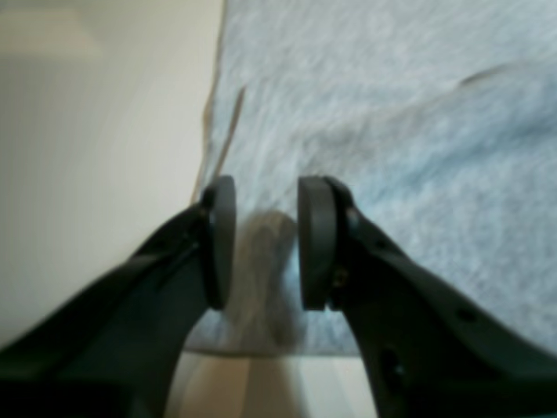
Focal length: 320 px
- Tell me the distance from the viewpoint to the spot at (237, 292). (Unit: metres) Tell me briefly.
- 0.139 m, roughly.
- In this image, which is closer: the spot at (36, 299) or the spot at (156, 117)? Answer in a sentence.
- I'd say the spot at (36, 299).
- camera to the spot at (93, 136) distance pls
(Unit: metres) Answer in a sentence.
- The camera is 0.207 m from the spot at (93, 136).
